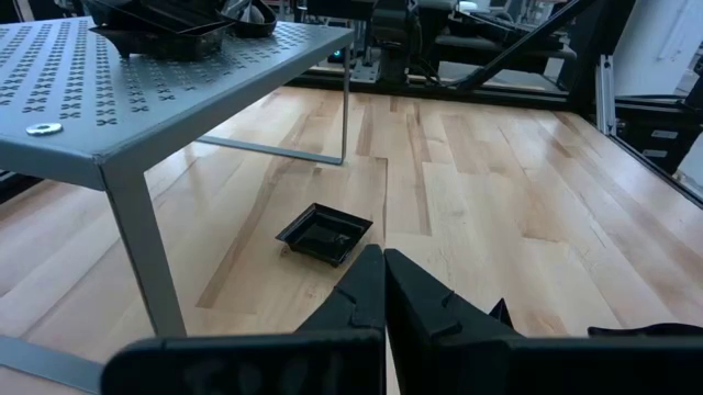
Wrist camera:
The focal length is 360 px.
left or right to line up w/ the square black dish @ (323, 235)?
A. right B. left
B.
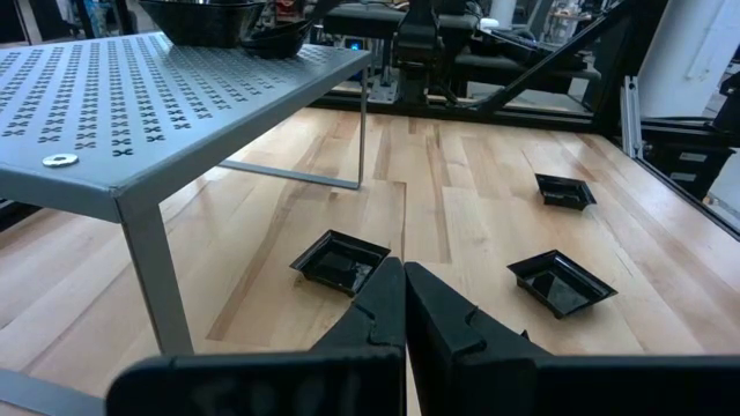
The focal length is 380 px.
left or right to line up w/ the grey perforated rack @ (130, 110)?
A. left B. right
A.
